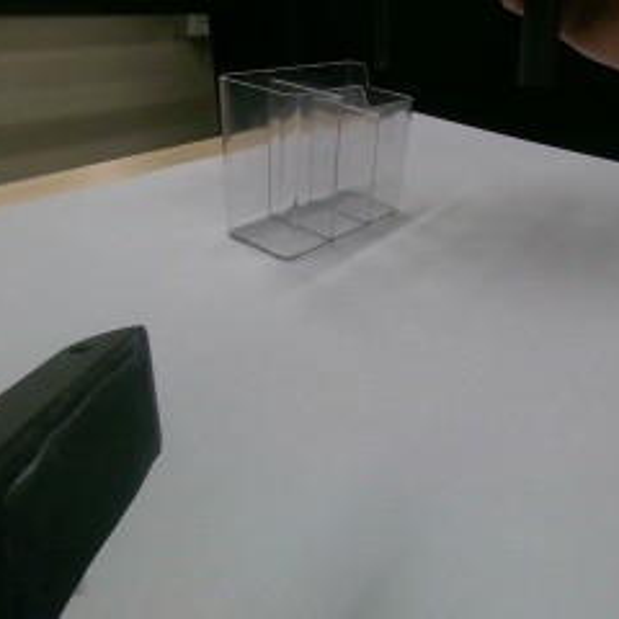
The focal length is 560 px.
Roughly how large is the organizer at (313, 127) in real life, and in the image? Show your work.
True size ≈ 12.6 cm
Opposite edges: (314, 66), (323, 244)
Size in pixels = √((323 - 314)² + (244 - 66)²) = 178 px
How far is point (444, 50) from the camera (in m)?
1.09
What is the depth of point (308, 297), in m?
0.32
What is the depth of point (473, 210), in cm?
45.2
